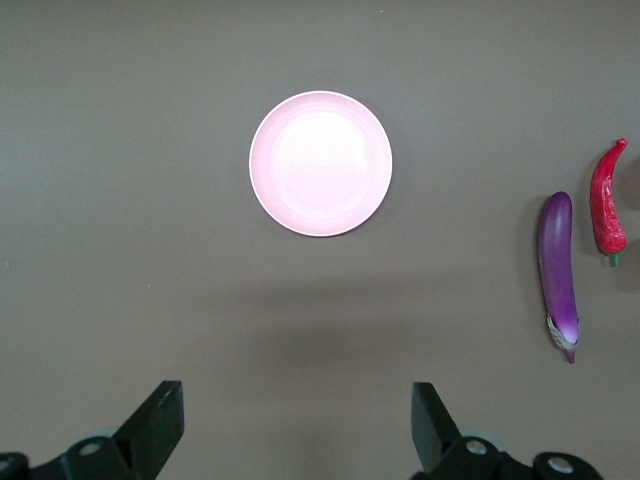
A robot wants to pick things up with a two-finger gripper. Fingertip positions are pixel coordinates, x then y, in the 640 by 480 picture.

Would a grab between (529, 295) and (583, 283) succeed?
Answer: Yes

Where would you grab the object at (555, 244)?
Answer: [[533, 280], [574, 273]]

